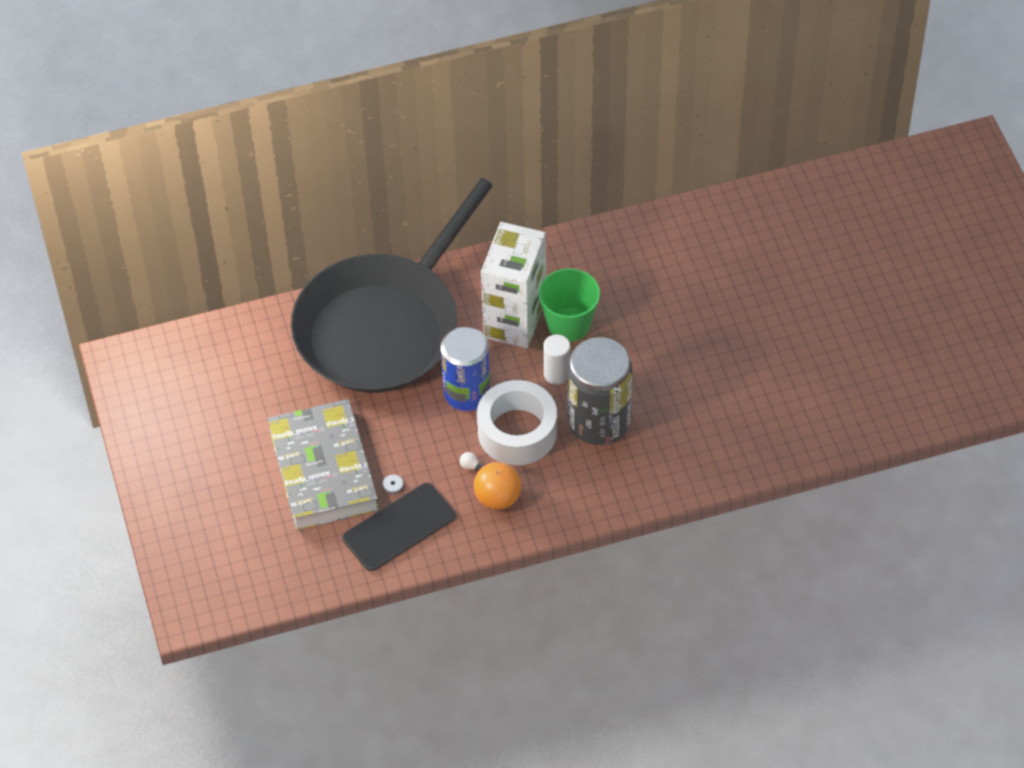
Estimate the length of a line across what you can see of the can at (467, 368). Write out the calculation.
Physical span ≈ 6.4 cm
Edge pixels: (442, 369), (488, 368)
Span in the image = √((488 − 442)² + (369 − 368)²) = 46 px
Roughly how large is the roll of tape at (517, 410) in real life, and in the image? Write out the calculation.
Physical span ≈ 12.2 cm
Edge pixels: (517, 380), (517, 464)
Span in the image = 464 − 380 = 84 px
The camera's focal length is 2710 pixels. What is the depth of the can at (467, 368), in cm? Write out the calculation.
Distance = focal length × physical span ÷ span in the image = 2710 × 6.4 ÷ 46 = 377.0 cm
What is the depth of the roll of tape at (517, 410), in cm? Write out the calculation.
Distance = focal length × physical span ÷ span in the image = 2710 × 12.2 ÷ 84 = 393.6 cm
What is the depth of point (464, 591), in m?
4.385
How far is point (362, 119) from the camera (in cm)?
413.8
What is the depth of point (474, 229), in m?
4.445
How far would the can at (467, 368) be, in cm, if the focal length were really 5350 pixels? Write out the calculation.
Distance = focal length × physical span ÷ span in the image = 5350 × 6.4 ÷ 46 = 744.3 cm
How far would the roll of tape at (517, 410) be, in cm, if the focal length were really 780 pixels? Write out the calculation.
Distance = focal length × physical span ÷ span in the image = 780 × 12.2 ÷ 84 = 113.3 cm
